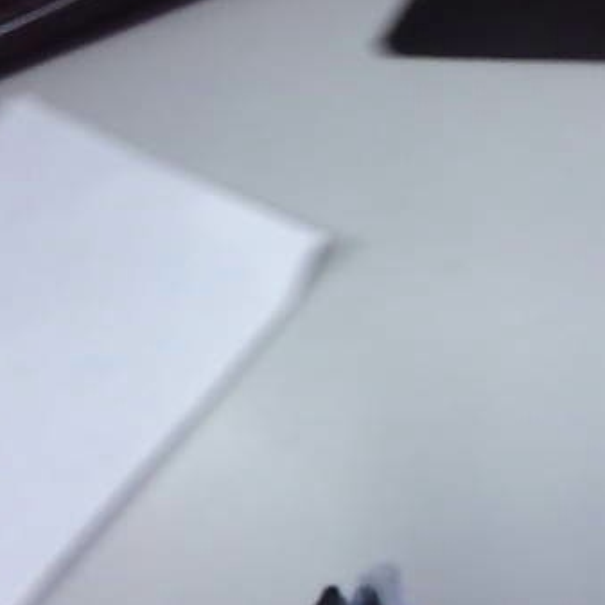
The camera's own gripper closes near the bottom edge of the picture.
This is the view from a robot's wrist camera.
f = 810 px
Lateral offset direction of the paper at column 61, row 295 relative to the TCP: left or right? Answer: left
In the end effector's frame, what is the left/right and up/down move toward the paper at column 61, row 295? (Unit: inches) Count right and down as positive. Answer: [-4.6, 2.7]
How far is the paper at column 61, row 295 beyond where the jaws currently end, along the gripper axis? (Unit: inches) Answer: 6.7
